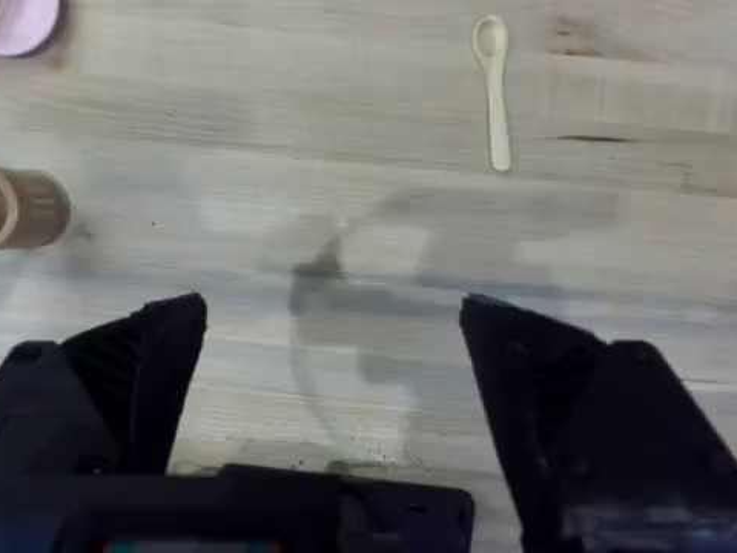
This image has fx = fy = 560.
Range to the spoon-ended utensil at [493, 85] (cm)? It's about 41.4 cm away.
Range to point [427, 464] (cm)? It's about 44.7 cm away.
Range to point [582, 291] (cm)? It's about 43.6 cm away.
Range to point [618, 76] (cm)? It's about 42.0 cm away.
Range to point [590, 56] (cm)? It's about 41.8 cm away.
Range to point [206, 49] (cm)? It's about 40.7 cm away.
